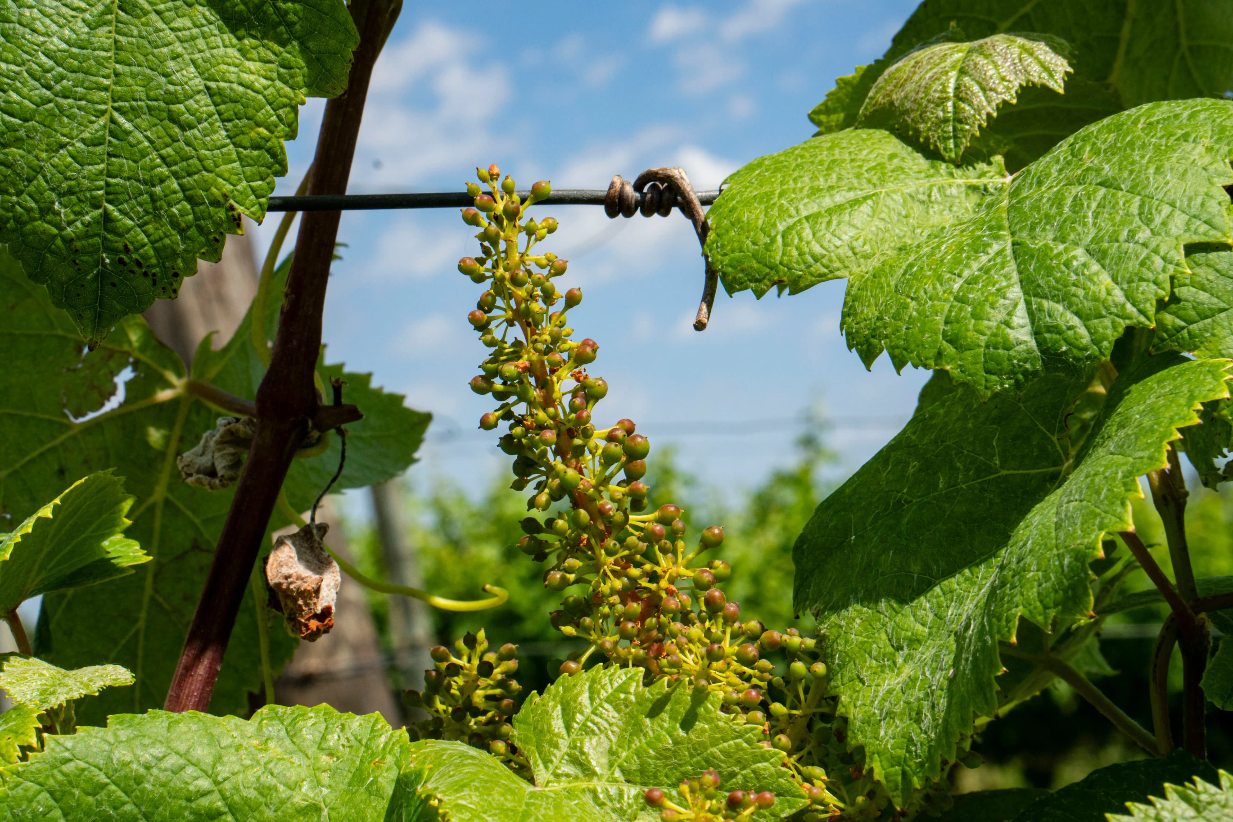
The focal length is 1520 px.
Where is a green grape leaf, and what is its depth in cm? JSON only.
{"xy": [835, 208], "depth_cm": 31.3}
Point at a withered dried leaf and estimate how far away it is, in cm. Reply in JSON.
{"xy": [305, 581], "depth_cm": 31.7}
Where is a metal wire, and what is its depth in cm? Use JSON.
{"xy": [470, 200], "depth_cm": 31.4}
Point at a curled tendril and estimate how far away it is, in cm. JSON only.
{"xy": [400, 589], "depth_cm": 34.1}
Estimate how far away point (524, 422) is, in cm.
28.4
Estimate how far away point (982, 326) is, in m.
0.28
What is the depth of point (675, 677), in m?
0.28
